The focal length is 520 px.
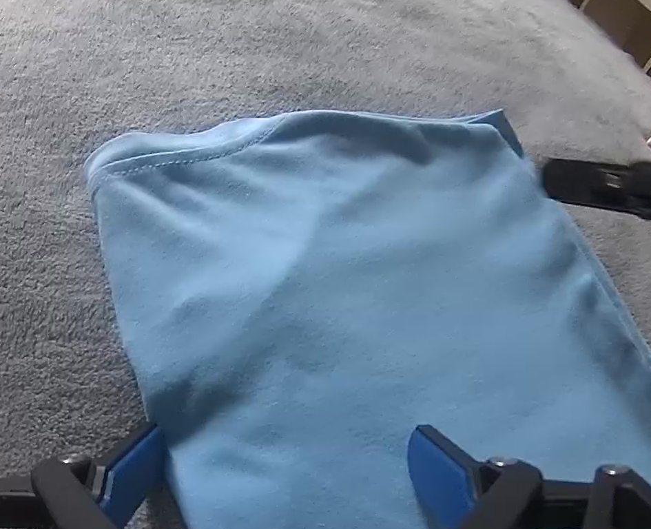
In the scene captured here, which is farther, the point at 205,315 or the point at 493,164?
the point at 493,164

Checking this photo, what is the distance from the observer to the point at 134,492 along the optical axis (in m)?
0.110

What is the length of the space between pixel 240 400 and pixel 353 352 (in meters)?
0.041

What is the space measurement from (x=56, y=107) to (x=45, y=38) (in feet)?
0.244

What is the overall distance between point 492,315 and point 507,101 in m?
0.219

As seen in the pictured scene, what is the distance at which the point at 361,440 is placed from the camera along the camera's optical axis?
0.152 metres

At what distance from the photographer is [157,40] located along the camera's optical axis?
270 millimetres

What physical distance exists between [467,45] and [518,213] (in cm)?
22.3

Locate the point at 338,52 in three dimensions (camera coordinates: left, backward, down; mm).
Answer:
(-10, -314, -138)

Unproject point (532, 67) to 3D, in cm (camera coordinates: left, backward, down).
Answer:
(-19.3, -42.3, -18.4)

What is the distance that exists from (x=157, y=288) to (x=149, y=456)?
0.057 meters

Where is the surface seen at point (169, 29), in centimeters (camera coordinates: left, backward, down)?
(9.2, -28.1, -14.6)

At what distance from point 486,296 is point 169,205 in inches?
5.06

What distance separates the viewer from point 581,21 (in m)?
0.675

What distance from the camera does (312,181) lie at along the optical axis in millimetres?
207

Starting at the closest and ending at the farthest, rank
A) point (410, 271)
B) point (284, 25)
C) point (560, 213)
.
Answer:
point (410, 271) → point (560, 213) → point (284, 25)

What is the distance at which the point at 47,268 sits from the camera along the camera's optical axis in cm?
16.3

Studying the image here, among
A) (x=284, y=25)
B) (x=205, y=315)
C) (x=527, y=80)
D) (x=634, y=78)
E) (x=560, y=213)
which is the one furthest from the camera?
(x=634, y=78)

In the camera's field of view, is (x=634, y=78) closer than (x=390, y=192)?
No

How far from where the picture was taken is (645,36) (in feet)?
3.653

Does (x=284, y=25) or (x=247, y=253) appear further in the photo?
(x=284, y=25)

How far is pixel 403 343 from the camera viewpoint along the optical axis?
17.6cm

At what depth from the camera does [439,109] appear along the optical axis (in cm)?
30.5
